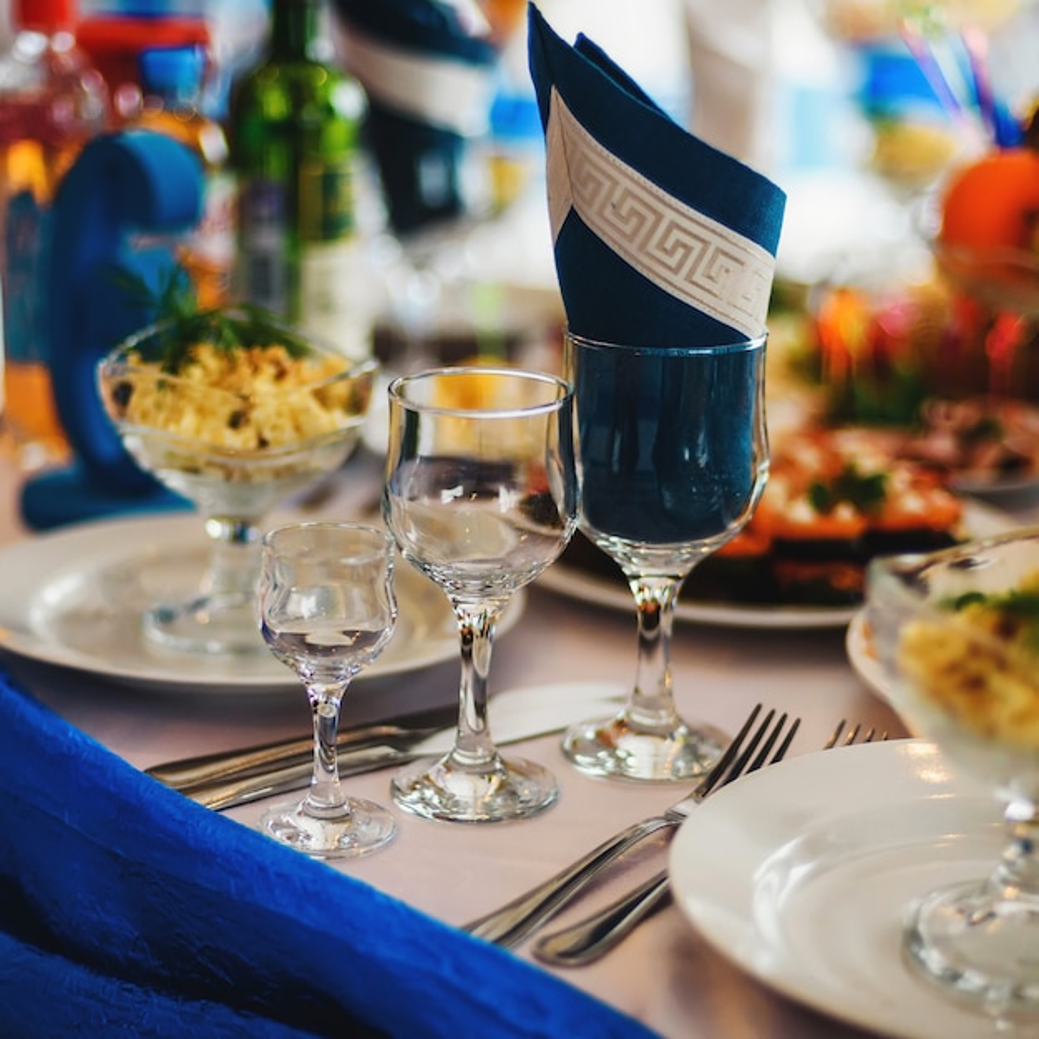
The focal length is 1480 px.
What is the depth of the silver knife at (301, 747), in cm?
71.9
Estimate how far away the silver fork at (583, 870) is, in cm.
62.5
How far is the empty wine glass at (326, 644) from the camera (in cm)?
64.4
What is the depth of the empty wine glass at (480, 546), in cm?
66.2
